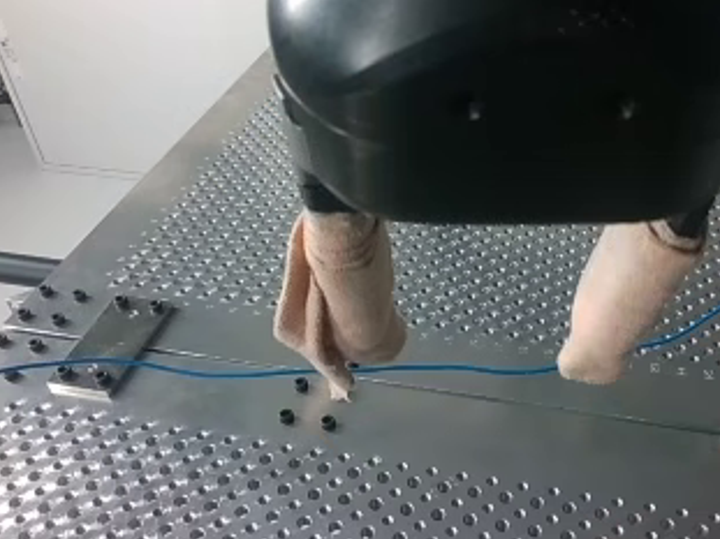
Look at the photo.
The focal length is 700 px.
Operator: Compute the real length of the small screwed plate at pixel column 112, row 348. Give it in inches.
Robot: 4.0 inches.
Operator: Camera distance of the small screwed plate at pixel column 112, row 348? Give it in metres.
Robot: Somewhere near 0.539 metres.
